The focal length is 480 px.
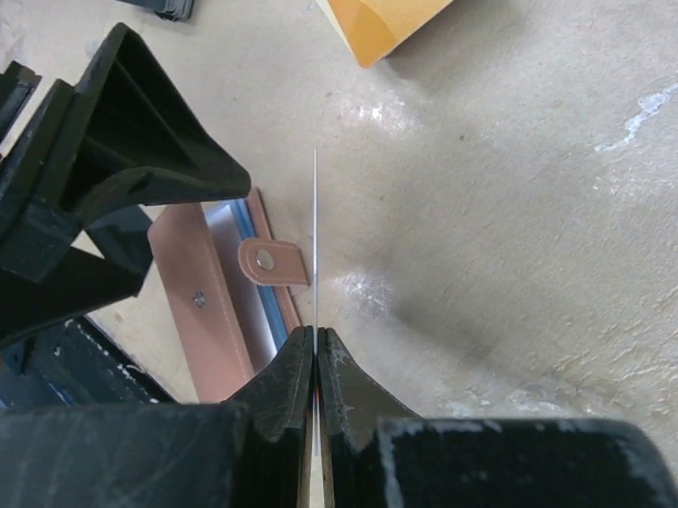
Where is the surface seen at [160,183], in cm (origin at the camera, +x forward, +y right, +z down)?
(15.9, -6.0, -2.4)

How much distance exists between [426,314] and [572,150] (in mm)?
84

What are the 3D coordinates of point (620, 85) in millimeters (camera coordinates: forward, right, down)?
(161, 93, -56)

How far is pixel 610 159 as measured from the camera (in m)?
0.16

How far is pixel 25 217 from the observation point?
103 mm

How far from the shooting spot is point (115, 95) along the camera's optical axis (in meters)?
0.16

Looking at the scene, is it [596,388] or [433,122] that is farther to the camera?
[433,122]

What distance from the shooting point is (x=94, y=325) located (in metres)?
0.34

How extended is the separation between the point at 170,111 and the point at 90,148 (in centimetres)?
5.0

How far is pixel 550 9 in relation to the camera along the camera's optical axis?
0.562 ft

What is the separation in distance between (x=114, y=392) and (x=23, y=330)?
15.9 centimetres

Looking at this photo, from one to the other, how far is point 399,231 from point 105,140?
119mm

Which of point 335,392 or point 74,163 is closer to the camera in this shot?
point 335,392

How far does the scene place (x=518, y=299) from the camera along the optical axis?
18.2 cm

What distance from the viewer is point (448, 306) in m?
0.20

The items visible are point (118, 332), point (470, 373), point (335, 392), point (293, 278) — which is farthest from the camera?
point (118, 332)

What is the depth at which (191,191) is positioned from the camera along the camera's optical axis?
0.578 ft

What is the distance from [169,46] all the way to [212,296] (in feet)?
0.54

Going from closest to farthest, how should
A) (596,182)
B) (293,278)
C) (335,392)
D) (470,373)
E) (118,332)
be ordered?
(335,392) < (596,182) < (470,373) < (293,278) < (118,332)

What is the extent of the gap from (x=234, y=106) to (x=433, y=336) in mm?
158

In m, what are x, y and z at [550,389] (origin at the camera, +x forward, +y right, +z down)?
(0.178, 0.078, 0.050)

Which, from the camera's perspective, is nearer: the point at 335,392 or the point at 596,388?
the point at 335,392

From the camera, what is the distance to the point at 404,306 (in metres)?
0.21
